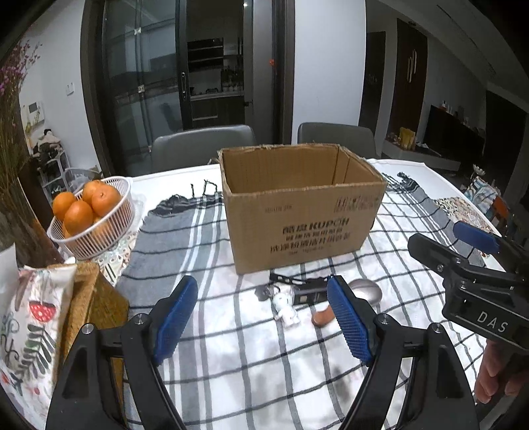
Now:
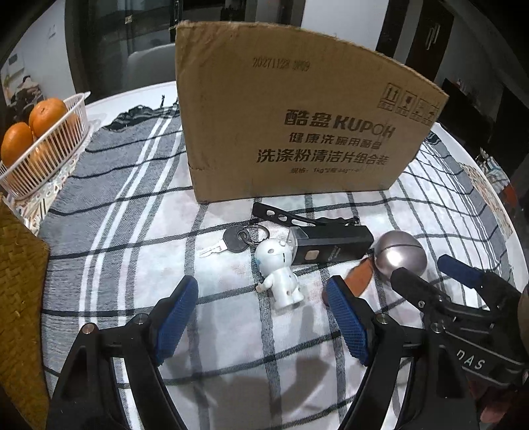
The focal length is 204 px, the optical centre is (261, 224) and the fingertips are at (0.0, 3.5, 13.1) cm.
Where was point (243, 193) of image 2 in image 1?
[264, 268]
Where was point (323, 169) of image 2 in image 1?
[308, 250]
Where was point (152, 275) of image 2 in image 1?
[215, 316]
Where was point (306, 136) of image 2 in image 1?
[295, 236]
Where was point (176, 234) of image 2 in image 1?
[226, 293]
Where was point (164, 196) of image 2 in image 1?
[214, 270]
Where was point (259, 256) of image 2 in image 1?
[275, 301]
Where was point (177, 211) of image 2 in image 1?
[225, 280]
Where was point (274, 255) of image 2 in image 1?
[282, 300]
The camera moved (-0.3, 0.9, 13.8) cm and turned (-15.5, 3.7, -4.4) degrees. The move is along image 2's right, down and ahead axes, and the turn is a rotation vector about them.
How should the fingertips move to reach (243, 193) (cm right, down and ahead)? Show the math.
Same point in image 1: (264, 268)
Lens distortion: small
Corrected for the turn = (264, 268) rotated by (15.5, -3.7, 4.4) degrees = (250, 212)
Disparity in y = 212 - 193 = 19 px
Pixels from centre = 212 - 224 = -12 px
Depth = (focal length × move down - pixels from centre × move ahead) / disparity = (204 × 0.9 - (-12) × 13.8) / 19 = (183.6 - (-165.6)) / 19 = 349.2 / 19 = 18.4 cm
Right of the camera = (x - centre x) × depth / focal length = (243 - 261) × 18.4 / 204 = -1.6 cm
Down from the camera = (y - centre y) × depth / focal length = (193 - 224) × 18.4 / 204 = -2.8 cm
Offset = (right, down, depth) - fingertips = (-1.6, -2.8, 18.4) - (0.0, 3.5, 13.1) = (-1.6, -6.3, 5.3) cm
Between the fingers? no
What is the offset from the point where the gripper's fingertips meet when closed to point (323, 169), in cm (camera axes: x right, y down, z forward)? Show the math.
Same point in image 1: (308, 250)
Lens distortion: small
Corrected for the turn = (308, 250) rotated by (15.5, -3.7, 4.4) degrees = (294, 198)
Disparity in x = 294 - 323 = -29 px
Pixels from centre = 294 - 261 = 33 px
Depth = (focal length × move right - pixels from centre × move ahead) / disparity = (204 × (-0.3) - 33 × 13.8) / (-29) = (-61.2 - 455.4) / (-29) = -516.6 / (-29) = 17.8 cm
Right of the camera ≈ 5.7 cm
Down from the camera ≈ -5.1 cm
Offset = (right, down, depth) - fingertips = (5.7, -5.1, 17.8) - (0.0, 3.5, 13.1) = (5.7, -8.6, 4.7) cm
Between the fingers? no
